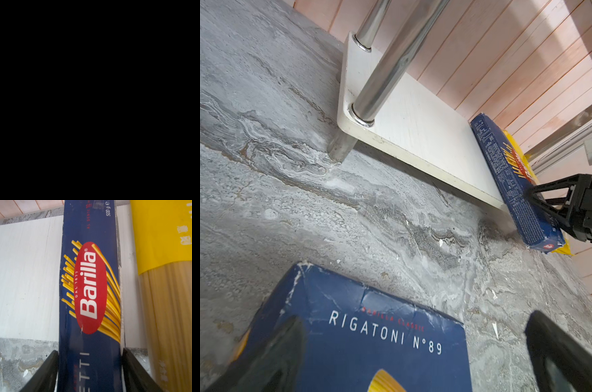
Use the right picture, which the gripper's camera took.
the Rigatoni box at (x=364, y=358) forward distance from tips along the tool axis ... 14 mm
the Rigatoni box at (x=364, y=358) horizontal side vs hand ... left
